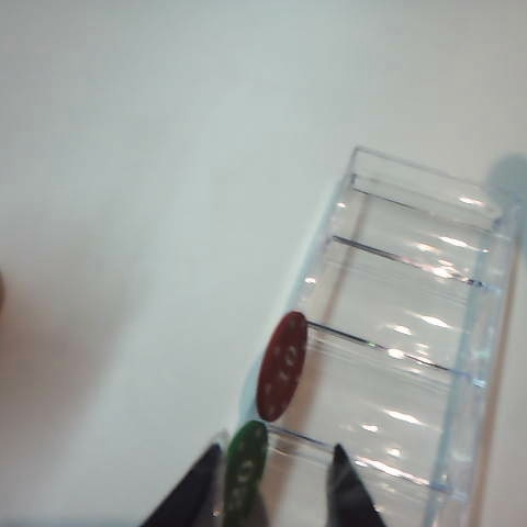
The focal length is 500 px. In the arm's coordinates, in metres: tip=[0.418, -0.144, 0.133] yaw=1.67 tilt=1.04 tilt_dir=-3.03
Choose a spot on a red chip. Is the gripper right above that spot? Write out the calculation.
Red chip: at (284, 357)
Spot straight below the gripper: (298, 508)
Gap right in the image ≈ -0.005 m
Gap up in the image ≈ 0.043 m
Image right, in the arm's axes = (cos(yaw), sin(yaw)) = (cos(1.67), sin(1.67)) = (-0.099, 0.995)
Image up, in the arm's axes = (-sin(yaw), cos(yaw)) = (-0.995, -0.099)
Move = gap right × image right + gap up × image up = -0.005 × (-0.099, 0.995) + 0.043 × (-0.995, -0.099) = (-0.042, -0.009) m
Target = tip + move = (0.418, -0.144) + (-0.042, -0.009) = (0.376, -0.153) m
Length of the move = √((-0.042)² + (-0.009)²) = 0.043 m
Lined up (within 0.02 m)? 0.043 ≥ 0.02, so no
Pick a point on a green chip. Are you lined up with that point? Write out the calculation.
Green chip: at (247, 445)
Spot straight below the gripper: (298, 508)
Gap right in the image ≈ -0.015 m
Gap up in the image ≈ 0.015 m
Image right, in the arm's axes = (cos(yaw), sin(yaw)) = (cos(1.67), sin(1.67)) = (-0.099, 0.995)
Image up, in the arm's axes = (-sin(yaw), cos(yaw)) = (-0.995, -0.099)
Move = gap right × image right + gap up × image up = -0.015 × (-0.099, 0.995) + 0.015 × (-0.995, -0.099) = (-0.013, -0.016) m
Target = tip + move = (0.418, -0.144) + (-0.013, -0.016) = (0.405, -0.160) m
Length of the move = √((-0.013)² + (-0.016)²) = 0.021 m
Lined up (within 0.02 m)? 0.021 ≥ 0.02, so no
